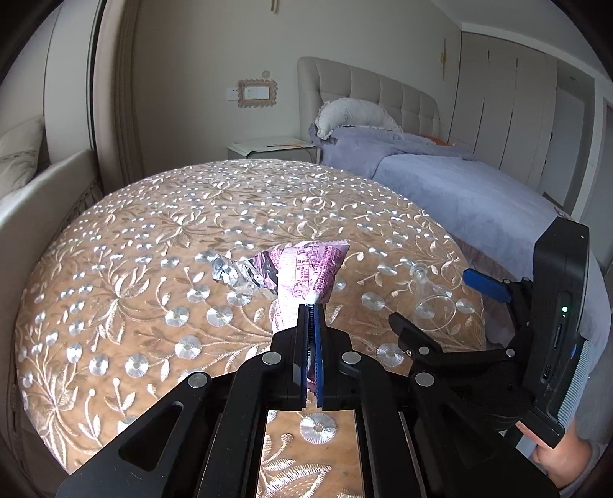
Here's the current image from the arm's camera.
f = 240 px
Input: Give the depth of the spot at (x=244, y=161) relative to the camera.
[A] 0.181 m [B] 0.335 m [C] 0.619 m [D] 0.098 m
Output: C
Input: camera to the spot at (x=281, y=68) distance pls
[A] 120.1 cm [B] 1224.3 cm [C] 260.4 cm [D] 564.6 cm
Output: A
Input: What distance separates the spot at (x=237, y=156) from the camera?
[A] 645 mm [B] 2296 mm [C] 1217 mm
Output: C
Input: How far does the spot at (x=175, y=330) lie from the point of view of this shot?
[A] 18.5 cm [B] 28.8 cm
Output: A
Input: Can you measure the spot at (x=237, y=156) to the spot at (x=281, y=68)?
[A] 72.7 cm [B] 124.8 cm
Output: A
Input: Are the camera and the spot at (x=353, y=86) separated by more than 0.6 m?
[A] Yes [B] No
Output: A
